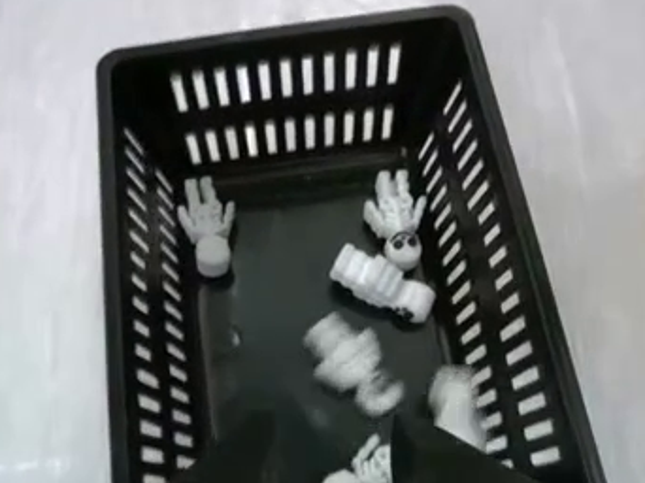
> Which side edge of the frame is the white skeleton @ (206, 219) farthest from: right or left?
Right
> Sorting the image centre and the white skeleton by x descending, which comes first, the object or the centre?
The centre
